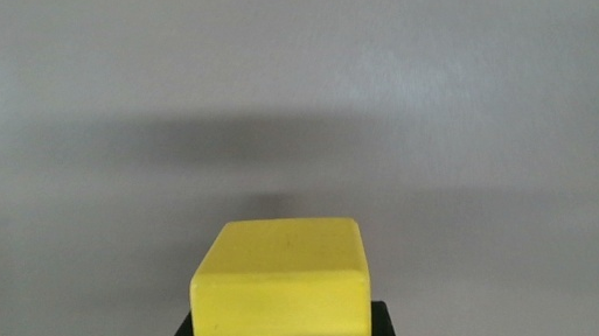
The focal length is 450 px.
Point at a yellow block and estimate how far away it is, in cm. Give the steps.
Pixel: (281, 327)
Opposite edges: (193, 328), (371, 321)
Apparent span = √((371 − 193)² + (328 − 321)²) = 178 px
Physical span ≈ 4.9 cm
Depth = focal length × physical span ÷ apparent span = 450 × 4.9 ÷ 178 = 12.4 cm
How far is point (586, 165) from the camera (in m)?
0.26
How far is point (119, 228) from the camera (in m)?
0.27
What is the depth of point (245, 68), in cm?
25.6
